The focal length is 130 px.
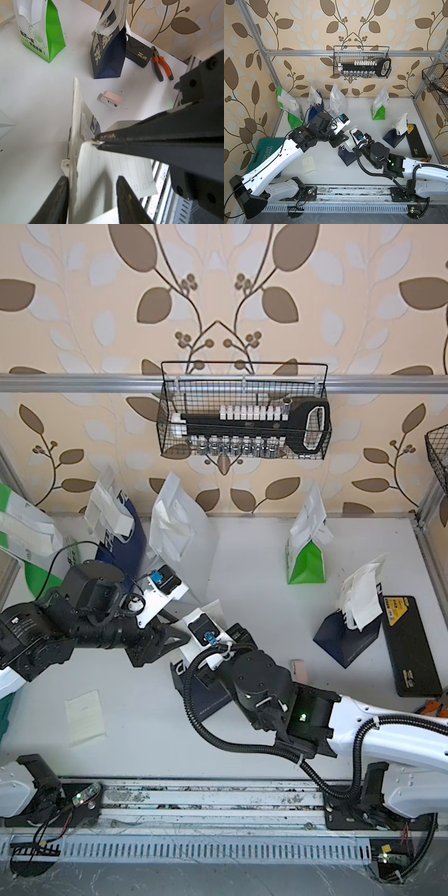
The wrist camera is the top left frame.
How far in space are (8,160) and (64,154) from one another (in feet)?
0.454

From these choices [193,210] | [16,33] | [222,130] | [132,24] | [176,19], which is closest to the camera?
[222,130]

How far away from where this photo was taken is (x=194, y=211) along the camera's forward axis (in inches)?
14.50

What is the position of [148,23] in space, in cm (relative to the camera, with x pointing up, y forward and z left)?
(38.9, 62.3, -16.7)

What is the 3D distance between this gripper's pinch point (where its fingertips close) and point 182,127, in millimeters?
72

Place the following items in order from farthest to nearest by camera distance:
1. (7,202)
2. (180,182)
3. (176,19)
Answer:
(176,19)
(7,202)
(180,182)

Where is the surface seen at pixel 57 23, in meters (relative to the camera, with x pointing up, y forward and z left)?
(0.252, 0.359, 0.168)

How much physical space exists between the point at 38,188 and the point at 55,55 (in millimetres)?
394

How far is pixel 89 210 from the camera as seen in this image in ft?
0.297

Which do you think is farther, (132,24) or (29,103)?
(132,24)

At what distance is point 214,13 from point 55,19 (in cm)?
56.4

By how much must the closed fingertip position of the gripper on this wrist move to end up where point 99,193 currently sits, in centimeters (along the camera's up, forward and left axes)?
(-1.2, 0.7, -0.4)

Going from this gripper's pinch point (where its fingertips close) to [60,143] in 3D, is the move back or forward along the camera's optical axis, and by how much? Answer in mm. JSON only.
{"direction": "forward", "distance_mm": 237}

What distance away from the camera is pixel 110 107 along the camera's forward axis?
419 mm

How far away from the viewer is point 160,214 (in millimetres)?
342

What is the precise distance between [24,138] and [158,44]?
705 mm

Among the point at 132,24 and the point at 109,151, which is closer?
the point at 109,151

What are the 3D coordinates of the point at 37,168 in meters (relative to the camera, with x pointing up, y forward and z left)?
(-0.136, 0.292, 0.191)

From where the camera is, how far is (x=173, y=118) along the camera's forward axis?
8.9 centimetres

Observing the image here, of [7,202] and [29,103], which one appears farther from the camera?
[29,103]

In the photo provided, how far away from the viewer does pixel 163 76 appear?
535mm

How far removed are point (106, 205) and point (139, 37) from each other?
64.0 centimetres

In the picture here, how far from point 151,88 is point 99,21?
0.917 feet

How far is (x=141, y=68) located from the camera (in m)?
0.522

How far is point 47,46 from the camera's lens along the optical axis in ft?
1.179

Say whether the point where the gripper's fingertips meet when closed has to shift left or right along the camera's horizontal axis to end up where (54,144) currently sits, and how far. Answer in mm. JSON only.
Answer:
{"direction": "left", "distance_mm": 144}

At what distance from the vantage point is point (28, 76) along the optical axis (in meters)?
0.374
